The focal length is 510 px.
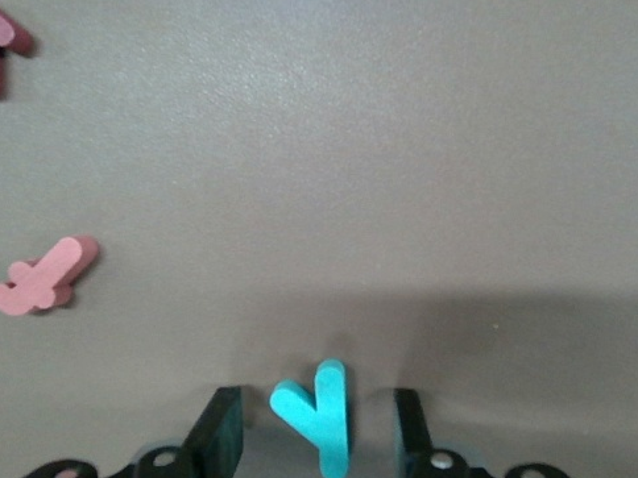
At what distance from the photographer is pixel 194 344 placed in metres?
0.164

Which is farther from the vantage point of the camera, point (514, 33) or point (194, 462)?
point (514, 33)

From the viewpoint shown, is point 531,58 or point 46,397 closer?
point 531,58

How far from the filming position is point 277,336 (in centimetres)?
16.0

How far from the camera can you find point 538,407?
0.493 feet

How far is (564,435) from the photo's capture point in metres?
0.150

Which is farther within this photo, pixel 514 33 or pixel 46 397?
pixel 46 397

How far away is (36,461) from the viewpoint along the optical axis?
0.174m

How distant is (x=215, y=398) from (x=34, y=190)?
8.8cm

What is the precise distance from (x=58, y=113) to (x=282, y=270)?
0.283ft

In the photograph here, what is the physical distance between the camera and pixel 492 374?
15.1 centimetres

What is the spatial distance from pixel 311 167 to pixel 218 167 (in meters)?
0.029

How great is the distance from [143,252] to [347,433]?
0.084 metres

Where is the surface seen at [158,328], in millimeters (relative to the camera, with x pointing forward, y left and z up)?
(165, 50, -28)

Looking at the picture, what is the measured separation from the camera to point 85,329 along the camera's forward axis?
0.552 ft

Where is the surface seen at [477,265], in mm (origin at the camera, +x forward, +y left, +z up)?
(150, -48, -8)

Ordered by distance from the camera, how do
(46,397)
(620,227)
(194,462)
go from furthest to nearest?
(46,397) > (620,227) > (194,462)

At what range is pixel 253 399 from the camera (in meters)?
0.162

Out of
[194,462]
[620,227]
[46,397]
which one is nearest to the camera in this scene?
[194,462]

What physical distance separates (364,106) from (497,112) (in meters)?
0.039

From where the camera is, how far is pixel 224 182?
0.159 m

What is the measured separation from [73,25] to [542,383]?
0.182m

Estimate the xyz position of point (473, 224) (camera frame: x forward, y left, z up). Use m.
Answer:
(0.149, -0.046, 0.004)
